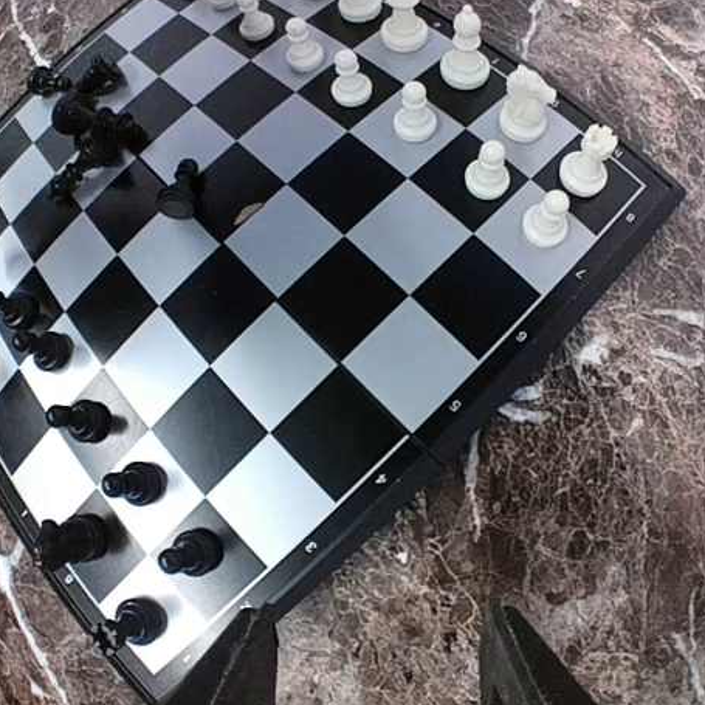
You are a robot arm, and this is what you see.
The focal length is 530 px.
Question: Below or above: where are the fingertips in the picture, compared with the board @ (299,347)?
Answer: below

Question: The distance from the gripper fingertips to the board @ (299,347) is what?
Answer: 4.1 inches

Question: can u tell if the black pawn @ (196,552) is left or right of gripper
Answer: left

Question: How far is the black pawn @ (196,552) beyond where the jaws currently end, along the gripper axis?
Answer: 2.1 inches

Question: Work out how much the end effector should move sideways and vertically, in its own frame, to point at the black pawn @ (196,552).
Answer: left 2.3 inches, down 1.4 inches

